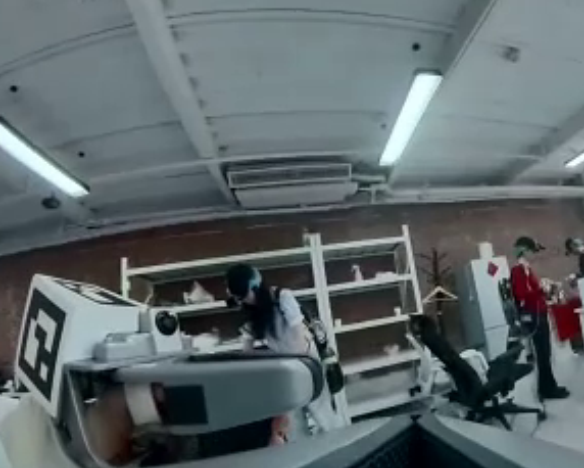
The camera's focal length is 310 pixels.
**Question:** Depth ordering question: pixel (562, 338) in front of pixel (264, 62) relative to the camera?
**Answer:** No

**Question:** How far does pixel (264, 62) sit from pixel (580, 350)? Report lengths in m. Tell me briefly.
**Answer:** Best guess: 4.69 m.

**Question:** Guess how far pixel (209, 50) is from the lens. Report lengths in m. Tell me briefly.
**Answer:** 2.13 m from the camera.

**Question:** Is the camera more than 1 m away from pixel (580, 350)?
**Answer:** Yes

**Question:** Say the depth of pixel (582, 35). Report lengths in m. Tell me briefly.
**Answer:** About 1.51 m from the camera.

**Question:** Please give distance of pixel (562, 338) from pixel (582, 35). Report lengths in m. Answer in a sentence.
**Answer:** I'd say 3.47 m.

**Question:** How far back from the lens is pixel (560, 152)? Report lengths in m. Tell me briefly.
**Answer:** About 3.00 m from the camera.

